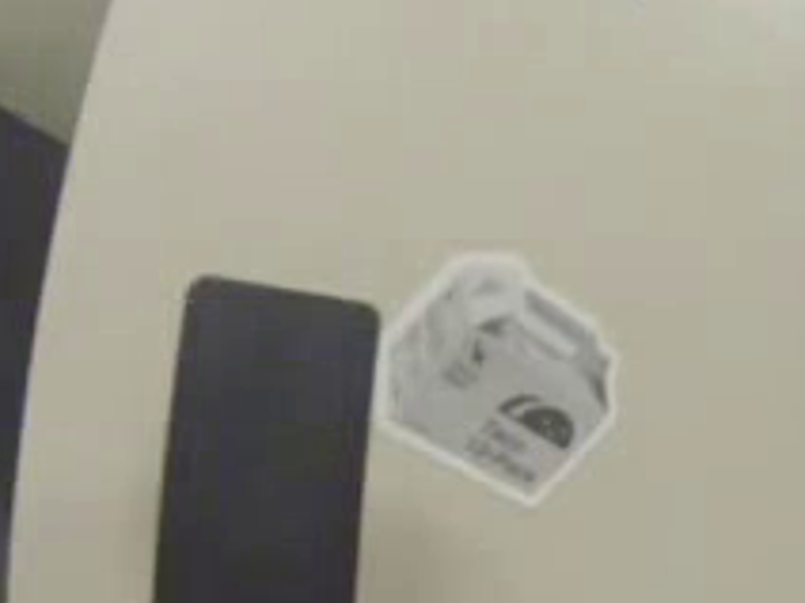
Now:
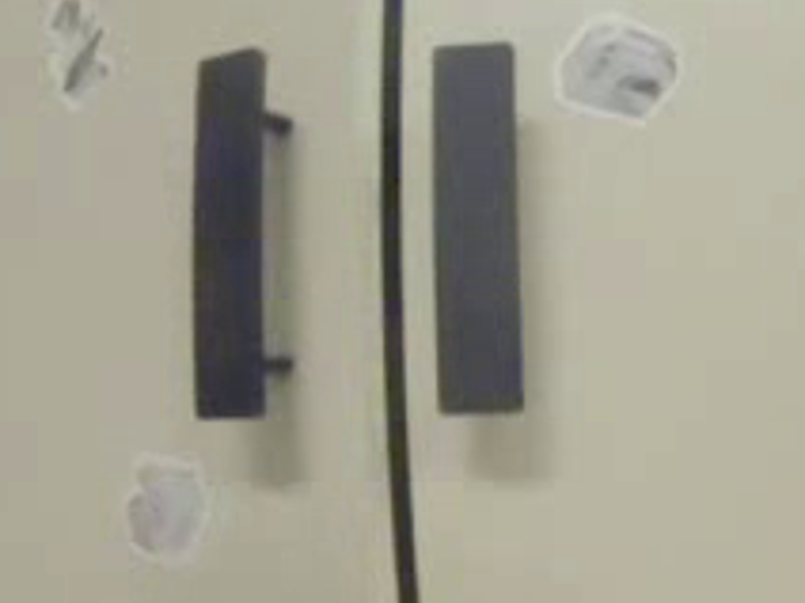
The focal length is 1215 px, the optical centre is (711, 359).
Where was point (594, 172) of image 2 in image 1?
[406, 529]
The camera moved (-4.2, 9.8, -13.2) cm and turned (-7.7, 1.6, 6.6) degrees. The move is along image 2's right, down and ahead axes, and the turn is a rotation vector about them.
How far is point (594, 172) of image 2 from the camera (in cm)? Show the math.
Same point in image 1: (406, 529)
Lens distortion: too large to triangulate
Estimated depth ≈ 44.8 cm
